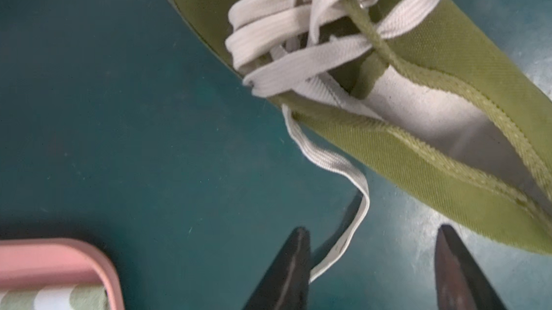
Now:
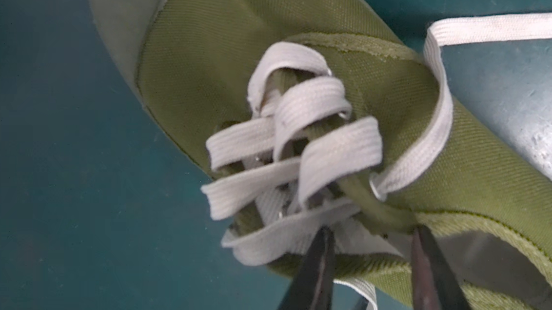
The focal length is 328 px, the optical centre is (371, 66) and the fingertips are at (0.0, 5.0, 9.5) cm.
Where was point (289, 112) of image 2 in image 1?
out of view
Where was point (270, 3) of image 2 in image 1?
out of view
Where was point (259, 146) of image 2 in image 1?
[276, 7]
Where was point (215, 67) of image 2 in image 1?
out of view
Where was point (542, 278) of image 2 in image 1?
[512, 149]
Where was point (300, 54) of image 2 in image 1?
out of view
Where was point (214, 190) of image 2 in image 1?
[238, 37]
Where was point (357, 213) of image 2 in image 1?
[360, 53]
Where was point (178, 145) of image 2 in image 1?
[199, 34]
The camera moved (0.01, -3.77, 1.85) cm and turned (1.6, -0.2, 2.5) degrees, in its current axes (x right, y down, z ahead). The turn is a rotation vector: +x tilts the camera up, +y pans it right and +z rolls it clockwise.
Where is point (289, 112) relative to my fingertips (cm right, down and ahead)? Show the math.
Match in image 1: out of view, so can't triangulate
Depth by eye ≈ 9.7 cm
Right of the camera = (x - centre x) × depth / focal length = (289 - 371) × 9.7 / 328 = -2.4 cm
Down from the camera = (y - centre y) × depth / focal length = (112 - 66) × 9.7 / 328 = 1.4 cm
Offset = (right, down, depth) - fingertips = (-2.4, 1.4, 9.7) - (0.0, 5.0, 9.5) = (-2.4, -3.6, 0.2) cm
Between the fingers? no
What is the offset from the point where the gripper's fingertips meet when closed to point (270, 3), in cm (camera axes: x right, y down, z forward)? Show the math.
Match in image 1: out of view, so can't triangulate
Depth by eye ≈ 13.7 cm
Right of the camera ≈ -4.2 cm
Down from the camera ≈ -2.4 cm
Offset = (right, down, depth) - fingertips = (-4.2, -2.4, 13.7) - (0.0, 5.0, 9.5) = (-4.2, -7.4, 4.2) cm
Between the fingers? no
